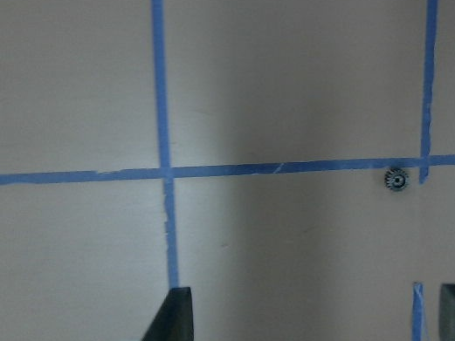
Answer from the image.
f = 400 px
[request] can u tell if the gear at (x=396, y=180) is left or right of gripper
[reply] right
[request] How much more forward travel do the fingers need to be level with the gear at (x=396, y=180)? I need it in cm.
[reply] 22.9
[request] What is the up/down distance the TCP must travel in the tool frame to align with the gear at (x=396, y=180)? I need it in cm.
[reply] up: 0.2
